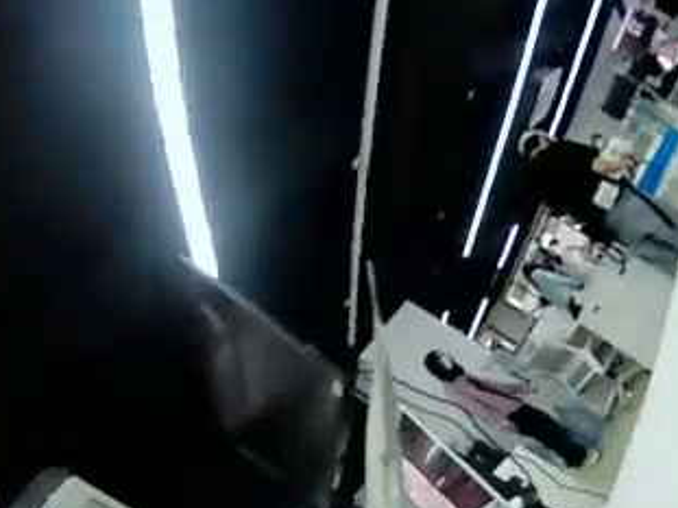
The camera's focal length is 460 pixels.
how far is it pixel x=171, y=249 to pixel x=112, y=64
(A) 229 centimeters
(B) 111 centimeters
B
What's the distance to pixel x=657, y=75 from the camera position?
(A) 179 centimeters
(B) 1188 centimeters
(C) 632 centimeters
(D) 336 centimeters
D
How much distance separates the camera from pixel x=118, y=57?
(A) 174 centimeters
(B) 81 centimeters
A
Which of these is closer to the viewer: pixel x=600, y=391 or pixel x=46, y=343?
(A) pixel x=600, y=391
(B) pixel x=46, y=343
B
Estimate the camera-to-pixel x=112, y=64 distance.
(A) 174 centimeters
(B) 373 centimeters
A
